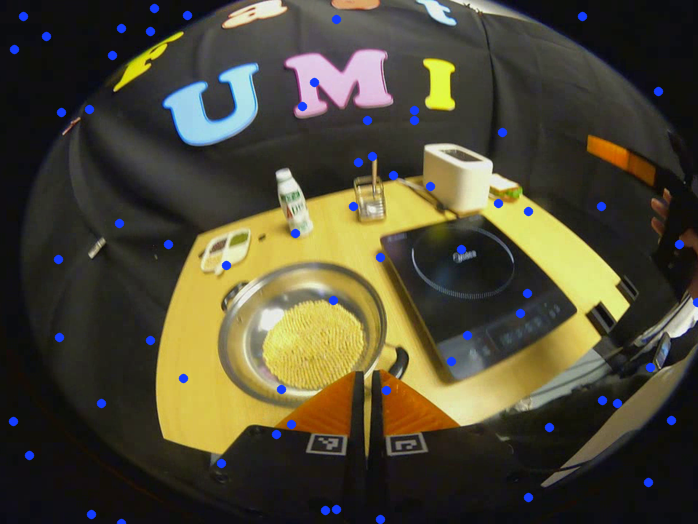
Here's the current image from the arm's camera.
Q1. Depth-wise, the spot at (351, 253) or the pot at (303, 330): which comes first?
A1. the pot at (303, 330)

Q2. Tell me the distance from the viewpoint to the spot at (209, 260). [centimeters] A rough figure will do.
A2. 60 centimetres

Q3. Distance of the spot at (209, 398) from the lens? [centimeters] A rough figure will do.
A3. 30 centimetres

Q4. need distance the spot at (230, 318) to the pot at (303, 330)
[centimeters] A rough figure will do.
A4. 13 centimetres

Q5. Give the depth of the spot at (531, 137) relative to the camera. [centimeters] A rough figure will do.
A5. 63 centimetres

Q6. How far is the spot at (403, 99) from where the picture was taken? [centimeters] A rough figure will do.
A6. 63 centimetres

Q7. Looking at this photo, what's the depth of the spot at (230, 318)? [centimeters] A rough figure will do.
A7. 33 centimetres

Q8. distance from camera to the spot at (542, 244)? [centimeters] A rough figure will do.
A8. 41 centimetres

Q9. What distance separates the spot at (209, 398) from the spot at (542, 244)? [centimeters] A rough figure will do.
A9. 81 centimetres

